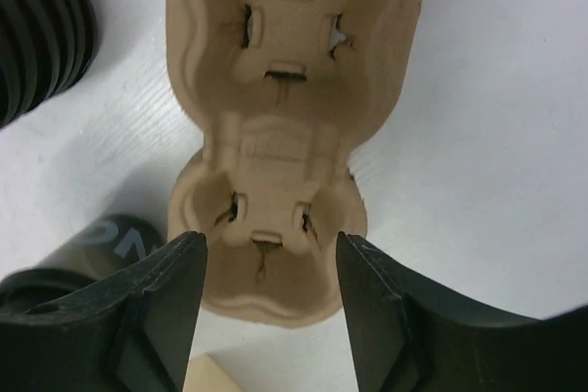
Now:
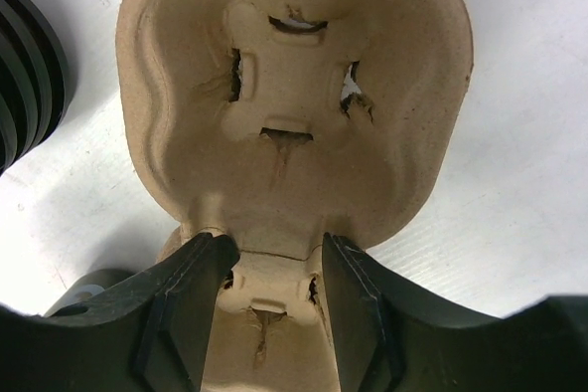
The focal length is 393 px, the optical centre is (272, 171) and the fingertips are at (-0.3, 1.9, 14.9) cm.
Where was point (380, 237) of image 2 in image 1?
[362, 136]
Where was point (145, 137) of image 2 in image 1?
[182, 57]
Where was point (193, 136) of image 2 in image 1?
[215, 67]
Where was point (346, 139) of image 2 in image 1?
[332, 77]
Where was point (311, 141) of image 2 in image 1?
[305, 82]
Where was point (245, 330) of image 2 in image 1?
[247, 257]
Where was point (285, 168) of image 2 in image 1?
[286, 98]
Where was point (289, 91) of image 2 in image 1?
[288, 38]
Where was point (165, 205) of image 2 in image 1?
[194, 115]
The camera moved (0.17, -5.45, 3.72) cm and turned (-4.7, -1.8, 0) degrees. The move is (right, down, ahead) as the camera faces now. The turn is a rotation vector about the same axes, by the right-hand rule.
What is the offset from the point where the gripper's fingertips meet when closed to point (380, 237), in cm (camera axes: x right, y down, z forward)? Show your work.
In image 1: (362, 136)
Lens distortion: small
Without the rotation = (362, 136) rotated by (4.7, 1.8, 0) degrees = (376, 103)
Parallax in y = 103 - 237 = -134 px
Pixels from centre = 103 - 171 = -68 px
Depth = (focal length × move down - pixels from centre × move ahead) / parallax = (393 × (-5.45) - (-68) × 3.72) / (-134) = (-2141.85 - (-252.96)) / (-134) = -1888.89 / (-134) = 14.1 cm
Right of the camera = (x - centre x) × depth / focal length = (380 - 272) × 14.1 / 393 = 3.9 cm
Down from the camera = (y - centre y) × depth / focal length = (237 - 171) × 14.1 / 393 = 2.4 cm
Offset = (right, down, depth) - fingertips = (3.9, 2.4, 14.1) - (-0.3, 1.9, 14.9) = (4.2, 0.5, -0.8) cm
Between the fingers? maybe
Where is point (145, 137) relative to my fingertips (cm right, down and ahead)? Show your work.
In image 1: (182, 57)
Lens distortion: small
Without the rotation = (182, 57) rotated by (4.7, 1.8, 0) degrees = (193, 22)
Parallax in y = 22 - 137 = -115 px
Pixels from centre = 22 - 171 = -149 px
Depth = (focal length × move down - pixels from centre × move ahead) / parallax = (393 × (-5.45) - (-149) × 3.72) / (-115) = (-2141.85 - (-554.28)) / (-115) = -1587.57 / (-115) = 13.8 cm
Right of the camera = (x - centre x) × depth / focal length = (145 - 272) × 13.8 / 393 = -4.5 cm
Down from the camera = (y - centre y) × depth / focal length = (137 - 171) × 13.8 / 393 = -1.2 cm
Offset = (right, down, depth) - fingertips = (-4.5, -1.2, 13.8) - (-0.3, 1.9, 14.9) = (-4.2, -3.1, -1.1) cm
Between the fingers? no
